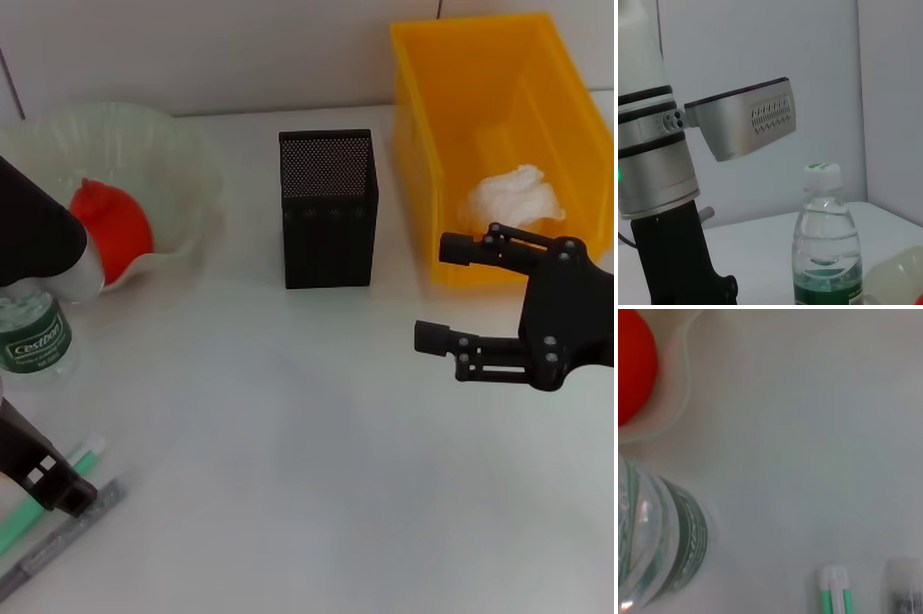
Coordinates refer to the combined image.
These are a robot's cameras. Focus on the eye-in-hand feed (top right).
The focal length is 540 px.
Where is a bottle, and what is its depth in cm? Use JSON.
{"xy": [824, 249], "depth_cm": 44.5}
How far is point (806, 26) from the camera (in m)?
0.933
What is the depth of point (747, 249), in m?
0.771
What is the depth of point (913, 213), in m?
0.851
